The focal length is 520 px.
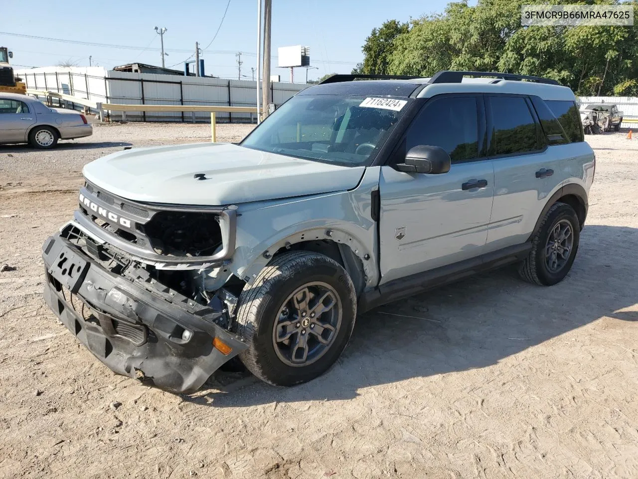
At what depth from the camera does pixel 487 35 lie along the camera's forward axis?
38.9 metres

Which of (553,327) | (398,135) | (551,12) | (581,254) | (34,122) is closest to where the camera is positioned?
(398,135)

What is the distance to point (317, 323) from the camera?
133 inches

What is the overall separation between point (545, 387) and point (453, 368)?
612 millimetres

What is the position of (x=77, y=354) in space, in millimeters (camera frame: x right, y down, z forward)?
(-1721, 814, 3670)

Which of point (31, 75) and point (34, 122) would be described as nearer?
point (34, 122)

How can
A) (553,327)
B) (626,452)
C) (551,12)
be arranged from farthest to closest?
(551,12), (553,327), (626,452)

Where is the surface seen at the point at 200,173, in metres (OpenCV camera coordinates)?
(-0.73, -0.41, 3.19)

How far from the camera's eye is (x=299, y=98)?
15.8 ft

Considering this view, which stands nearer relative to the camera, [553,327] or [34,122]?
[553,327]

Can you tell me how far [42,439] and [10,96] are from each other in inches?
564

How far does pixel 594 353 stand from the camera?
405 centimetres

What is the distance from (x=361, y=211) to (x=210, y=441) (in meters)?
1.69

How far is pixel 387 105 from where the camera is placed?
12.9 feet

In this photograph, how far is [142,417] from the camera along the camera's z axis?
9.91 feet

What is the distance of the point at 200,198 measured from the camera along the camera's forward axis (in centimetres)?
287

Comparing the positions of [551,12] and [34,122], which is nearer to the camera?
[34,122]

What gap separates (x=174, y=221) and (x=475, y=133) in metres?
2.57

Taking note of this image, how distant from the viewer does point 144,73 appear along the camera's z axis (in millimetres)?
36750

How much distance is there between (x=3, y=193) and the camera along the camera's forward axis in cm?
905

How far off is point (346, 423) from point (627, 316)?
320 centimetres

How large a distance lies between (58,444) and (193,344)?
89 centimetres

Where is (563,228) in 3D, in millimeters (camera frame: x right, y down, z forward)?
(2578, -118, 5441)
